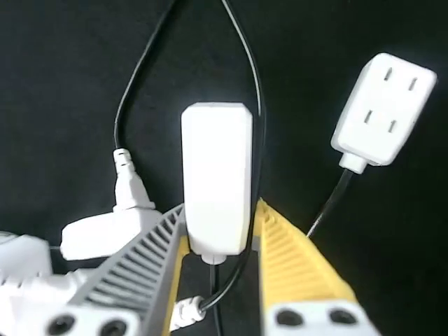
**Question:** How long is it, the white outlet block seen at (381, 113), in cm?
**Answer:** 5.8

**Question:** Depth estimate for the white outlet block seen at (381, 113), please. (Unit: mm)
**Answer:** 155

